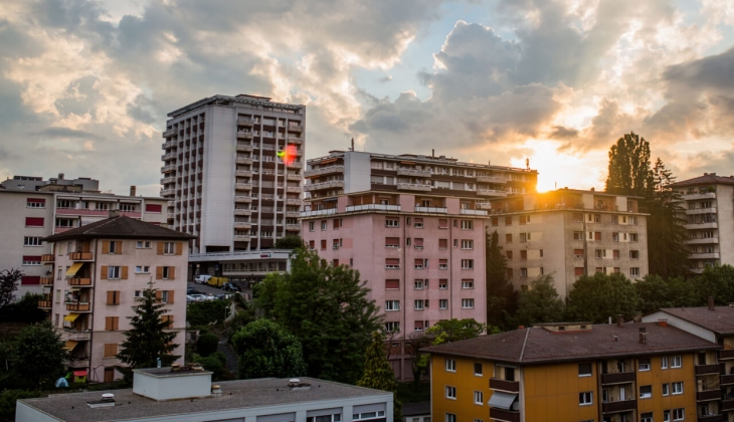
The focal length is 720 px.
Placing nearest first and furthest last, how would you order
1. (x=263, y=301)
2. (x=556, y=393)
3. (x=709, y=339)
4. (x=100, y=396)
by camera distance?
(x=100, y=396) → (x=556, y=393) → (x=709, y=339) → (x=263, y=301)

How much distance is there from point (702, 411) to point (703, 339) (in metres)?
5.98

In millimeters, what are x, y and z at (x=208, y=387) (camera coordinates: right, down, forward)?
(-9378, 10450, 42469)

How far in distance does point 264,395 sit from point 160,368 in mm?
7323

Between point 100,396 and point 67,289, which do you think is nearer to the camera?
point 100,396

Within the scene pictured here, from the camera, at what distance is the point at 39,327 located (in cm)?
5722

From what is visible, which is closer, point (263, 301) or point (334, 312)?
point (334, 312)

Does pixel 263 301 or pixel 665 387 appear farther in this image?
pixel 263 301

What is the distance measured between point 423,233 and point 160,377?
141ft

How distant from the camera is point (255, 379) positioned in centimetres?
5175

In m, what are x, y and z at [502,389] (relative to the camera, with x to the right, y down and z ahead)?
(9.51, 12.54, 50.41)

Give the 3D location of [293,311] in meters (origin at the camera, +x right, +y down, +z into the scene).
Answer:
(-6.32, 8.65, 61.38)

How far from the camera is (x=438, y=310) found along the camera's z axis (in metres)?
78.1

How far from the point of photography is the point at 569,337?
55812 millimetres

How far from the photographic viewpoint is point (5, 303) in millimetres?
75750

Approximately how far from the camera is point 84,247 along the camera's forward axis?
2515 inches

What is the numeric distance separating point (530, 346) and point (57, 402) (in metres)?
31.5

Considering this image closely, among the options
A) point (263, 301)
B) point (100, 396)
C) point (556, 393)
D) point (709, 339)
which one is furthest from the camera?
point (263, 301)

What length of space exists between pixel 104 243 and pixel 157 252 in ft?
15.5

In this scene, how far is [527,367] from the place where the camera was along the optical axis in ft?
163

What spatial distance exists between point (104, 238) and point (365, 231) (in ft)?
88.5

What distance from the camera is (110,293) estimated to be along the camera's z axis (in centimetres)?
6306

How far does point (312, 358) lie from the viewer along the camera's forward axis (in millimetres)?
58875
